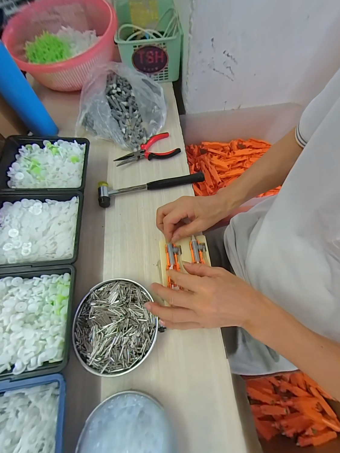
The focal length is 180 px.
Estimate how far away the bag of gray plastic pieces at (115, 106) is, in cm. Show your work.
Edge pixels: (81, 92), (165, 120)
Real size parallel to the image plane: about 23.4 cm
Size in pixels = sqrt((165 - 81)^2 + (120 - 92)^2) = 89 px
Distance from the camera = focal length * real size / size in pixels = 180 * 23.4 / 89 = 47.3 cm
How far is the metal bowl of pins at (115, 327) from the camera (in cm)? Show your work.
Edge pixels: (115, 278), (115, 376)
Real size parallel to the image plane: about 16.1 cm
Size in pixels = 376 - 278 = 98 px
Distance from the camera = focal length * real size / size in pixels = 180 * 16.1 / 98 = 29.6 cm
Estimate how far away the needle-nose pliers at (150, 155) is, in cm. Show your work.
Edge pixels: (114, 161), (180, 150)
Real size parallel to the image plane: about 16.8 cm
Size in pixels = sqrt((180 - 114)^2 + (161 - 150)^2) = 67 px
Distance from the camera = focal length * real size / size in pixels = 180 * 16.8 / 67 = 45.1 cm
